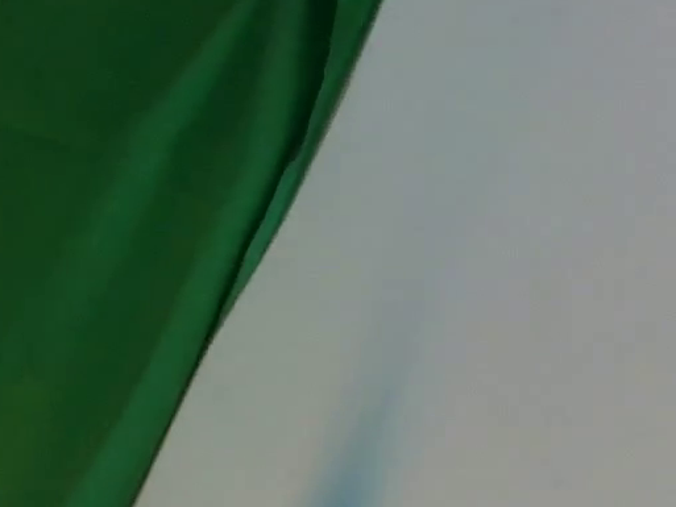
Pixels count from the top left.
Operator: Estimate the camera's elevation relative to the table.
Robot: The camera is at 240 millimetres.
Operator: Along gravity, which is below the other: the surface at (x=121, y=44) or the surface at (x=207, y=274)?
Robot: It's the surface at (x=207, y=274).
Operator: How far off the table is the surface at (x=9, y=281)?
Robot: Its height is 114 millimetres.
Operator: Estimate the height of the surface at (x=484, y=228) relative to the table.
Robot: It's 0 millimetres up.
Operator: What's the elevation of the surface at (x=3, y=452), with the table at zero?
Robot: It's 83 millimetres up.
